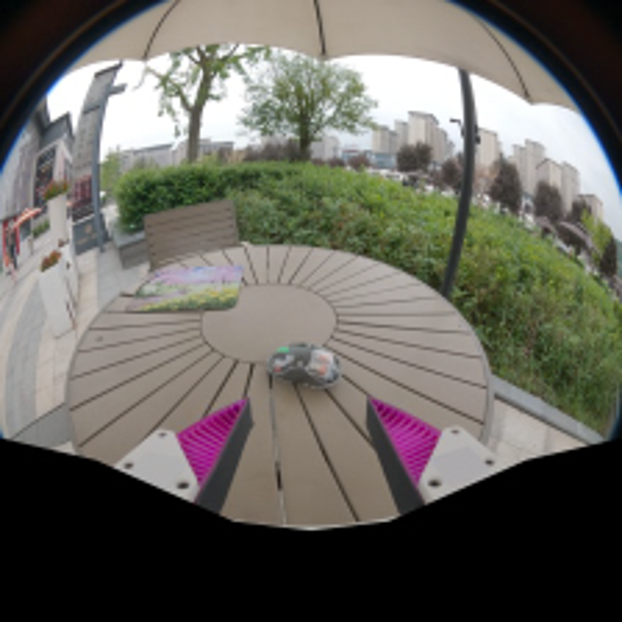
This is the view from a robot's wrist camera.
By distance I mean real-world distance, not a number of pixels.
So how far is the point at x=109, y=342 from the point at x=118, y=337?
Roughly 23 mm
From where the camera stands, is the point at x=201, y=154 or the point at x=206, y=373 closer?
The point at x=206, y=373
Depth of the point at x=265, y=198 from the viewer?
Roughly 2645 mm
Which is further into the scene, the point at x=217, y=179 or the point at x=118, y=337?
The point at x=217, y=179
How far is the point at x=270, y=359 from me, looking through this camera?
Roughly 326 mm
camera to the point at x=109, y=342 distance pls
Roughly 332 mm
